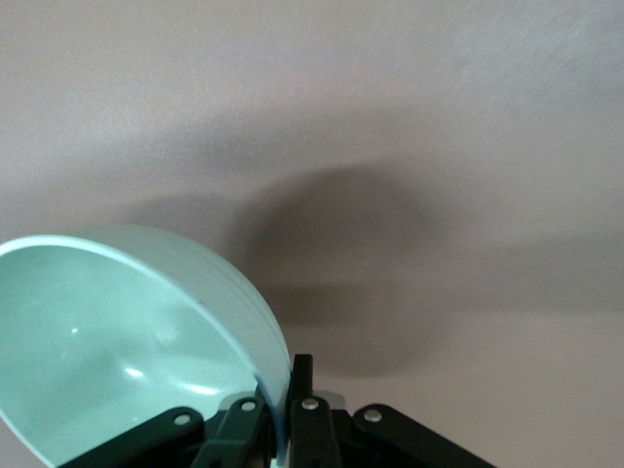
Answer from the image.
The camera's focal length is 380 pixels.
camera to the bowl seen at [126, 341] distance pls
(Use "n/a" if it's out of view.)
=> 188 millimetres.
